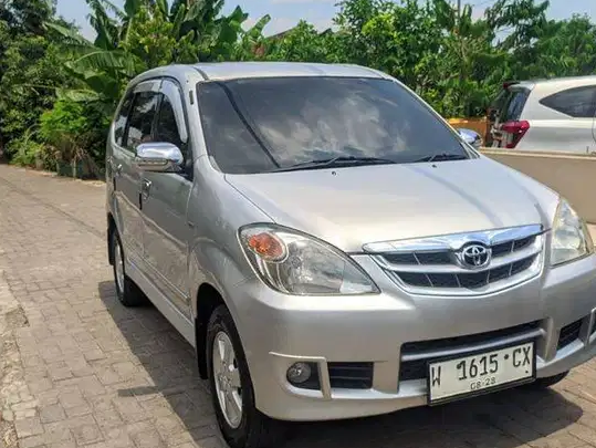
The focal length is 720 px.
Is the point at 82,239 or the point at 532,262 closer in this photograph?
the point at 532,262

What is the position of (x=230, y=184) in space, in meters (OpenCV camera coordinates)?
(-0.33, -0.20, 3.58)

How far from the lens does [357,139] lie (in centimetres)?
410

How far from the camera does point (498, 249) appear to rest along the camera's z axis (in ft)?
10.4

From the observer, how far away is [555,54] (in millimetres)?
22529

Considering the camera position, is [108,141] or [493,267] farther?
[108,141]

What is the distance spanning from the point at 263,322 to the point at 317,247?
0.39 meters

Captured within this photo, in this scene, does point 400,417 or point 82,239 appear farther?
point 82,239

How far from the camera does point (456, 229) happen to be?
313 cm

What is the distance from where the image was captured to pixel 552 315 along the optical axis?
3265mm

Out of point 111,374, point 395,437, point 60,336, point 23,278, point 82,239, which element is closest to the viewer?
point 395,437

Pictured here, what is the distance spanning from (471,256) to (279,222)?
840 mm

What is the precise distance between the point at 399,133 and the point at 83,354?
2744 mm

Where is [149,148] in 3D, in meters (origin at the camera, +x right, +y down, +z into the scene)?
(-0.81, -0.41, 3.98)

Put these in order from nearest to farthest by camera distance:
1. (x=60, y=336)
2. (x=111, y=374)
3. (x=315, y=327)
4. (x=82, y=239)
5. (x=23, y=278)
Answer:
(x=315, y=327) → (x=111, y=374) → (x=60, y=336) → (x=23, y=278) → (x=82, y=239)

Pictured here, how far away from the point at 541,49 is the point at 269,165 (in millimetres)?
19764

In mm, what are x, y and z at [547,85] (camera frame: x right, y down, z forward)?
(2916, -1611, 8411)

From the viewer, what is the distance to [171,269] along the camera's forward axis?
4.32 metres

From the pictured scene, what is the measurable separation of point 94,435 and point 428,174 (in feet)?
7.38

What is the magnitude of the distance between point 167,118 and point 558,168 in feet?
11.2

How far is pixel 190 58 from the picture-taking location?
16.5 m

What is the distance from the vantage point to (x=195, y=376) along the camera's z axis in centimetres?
462

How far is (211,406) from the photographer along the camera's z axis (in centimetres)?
414
